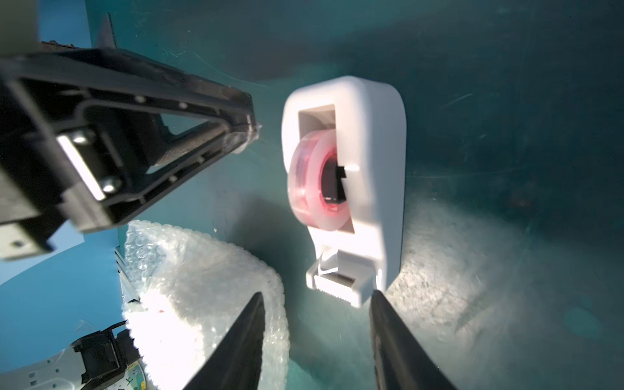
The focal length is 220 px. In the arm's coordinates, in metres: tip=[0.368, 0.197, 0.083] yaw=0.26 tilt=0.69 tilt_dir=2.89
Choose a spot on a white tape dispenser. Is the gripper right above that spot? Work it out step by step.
White tape dispenser: at (343, 122)
Going straight down, the gripper lands at: (348, 277)
Offset right in the image ~ 0.001 m
Offset up in the image ~ 0.077 m
Image right, in the arm's axes = (cos(yaw), sin(yaw)) = (cos(0.26), sin(0.26)) = (0.966, 0.257)
Image up, in the arm's axes = (-sin(yaw), cos(yaw)) = (-0.257, 0.966)
Move = offset right * image right + offset up * image up = 0.001 * (0.966, 0.257) + 0.077 * (-0.257, 0.966) = (-0.019, 0.075) m
New position = tip + move = (0.368, 0.197) + (-0.019, 0.075) = (0.349, 0.272) m
Length of the move = sqrt((-0.019)**2 + 0.075**2) = 0.077 m
Lined up (within 0.02 m)? 0.077 >= 0.02, so no
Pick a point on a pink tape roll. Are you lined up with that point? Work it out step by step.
Pink tape roll: at (319, 214)
Going straight down, the gripper lands at: (348, 277)
Offset right in the image ~ -0.008 m
Offset up in the image ~ 0.036 m
Image right, in the arm's axes = (cos(yaw), sin(yaw)) = (cos(0.26), sin(0.26)) = (0.966, 0.257)
Image up, in the arm's axes = (-sin(yaw), cos(yaw)) = (-0.257, 0.966)
Move = offset right * image right + offset up * image up = -0.008 * (0.966, 0.257) + 0.036 * (-0.257, 0.966) = (-0.017, 0.033) m
New position = tip + move = (0.368, 0.197) + (-0.017, 0.033) = (0.351, 0.230) m
Length of the move = sqrt((-0.017)**2 + 0.033**2) = 0.037 m
Lined up (within 0.02 m)? 0.037 >= 0.02, so no
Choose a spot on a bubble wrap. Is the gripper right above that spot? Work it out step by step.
Bubble wrap: at (196, 278)
Going straight down, the gripper lands at: (348, 277)
Offset right in the image ~ -0.135 m
Offset up in the image ~ -0.037 m
Image right, in the arm's axes = (cos(yaw), sin(yaw)) = (cos(0.26), sin(0.26)) = (0.966, 0.257)
Image up, in the arm's axes = (-sin(yaw), cos(yaw)) = (-0.257, 0.966)
Move = offset right * image right + offset up * image up = -0.135 * (0.966, 0.257) + (-0.037) * (-0.257, 0.966) = (-0.121, -0.070) m
New position = tip + move = (0.368, 0.197) + (-0.121, -0.070) = (0.247, 0.127) m
Length of the move = sqrt((-0.121)**2 + (-0.070)**2) = 0.140 m
Lined up (within 0.02 m)? 0.140 >= 0.02, so no
